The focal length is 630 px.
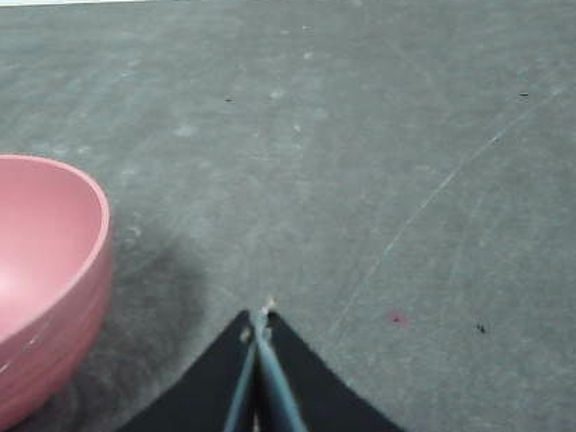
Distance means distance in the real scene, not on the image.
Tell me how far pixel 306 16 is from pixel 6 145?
342 mm

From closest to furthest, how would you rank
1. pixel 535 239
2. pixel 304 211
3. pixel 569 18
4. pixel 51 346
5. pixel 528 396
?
pixel 51 346 → pixel 528 396 → pixel 535 239 → pixel 304 211 → pixel 569 18

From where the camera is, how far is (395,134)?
1.453 ft

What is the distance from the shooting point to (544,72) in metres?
0.506

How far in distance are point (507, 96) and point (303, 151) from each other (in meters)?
0.164

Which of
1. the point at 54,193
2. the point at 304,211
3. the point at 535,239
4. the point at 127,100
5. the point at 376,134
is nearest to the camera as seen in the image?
the point at 54,193

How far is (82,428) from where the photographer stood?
0.852ft

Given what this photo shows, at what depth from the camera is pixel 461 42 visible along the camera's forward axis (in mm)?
570

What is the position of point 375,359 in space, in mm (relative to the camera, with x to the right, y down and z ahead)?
(38, 63, 280)

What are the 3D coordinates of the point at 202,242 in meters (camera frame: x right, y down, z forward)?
(-0.049, 0.015, 0.357)

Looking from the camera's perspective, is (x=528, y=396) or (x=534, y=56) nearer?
(x=528, y=396)

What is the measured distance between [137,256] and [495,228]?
196 mm

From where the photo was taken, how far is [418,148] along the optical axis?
1.391ft

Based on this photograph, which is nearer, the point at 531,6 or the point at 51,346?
the point at 51,346

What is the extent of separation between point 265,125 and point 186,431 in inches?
15.59

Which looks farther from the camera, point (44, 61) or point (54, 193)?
point (44, 61)

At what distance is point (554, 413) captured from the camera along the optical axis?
0.253m

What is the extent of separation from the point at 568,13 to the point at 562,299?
1.338 feet

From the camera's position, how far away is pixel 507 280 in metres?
0.316

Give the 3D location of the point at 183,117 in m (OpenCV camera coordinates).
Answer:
(-0.081, -0.077, 0.488)

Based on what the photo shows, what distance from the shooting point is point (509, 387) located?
0.868 ft

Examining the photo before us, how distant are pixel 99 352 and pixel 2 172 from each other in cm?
9.9

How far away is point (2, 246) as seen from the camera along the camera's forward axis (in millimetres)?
309
